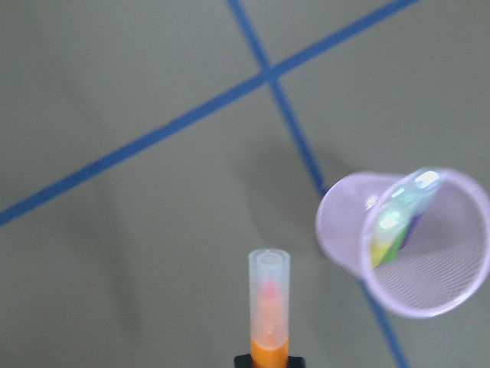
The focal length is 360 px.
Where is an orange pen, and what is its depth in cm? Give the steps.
Location: (268, 264)
Endpoints: (250, 308), (288, 308)
Span in pixels = 288 − 250 = 38 px
Real span ≈ 1.5 cm
Distance = focal length × real span ÷ span in pixels = 360 × 1.5 ÷ 38 = 14.2 cm
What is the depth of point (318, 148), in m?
0.297
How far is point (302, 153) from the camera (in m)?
0.296
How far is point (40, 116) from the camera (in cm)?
27.1
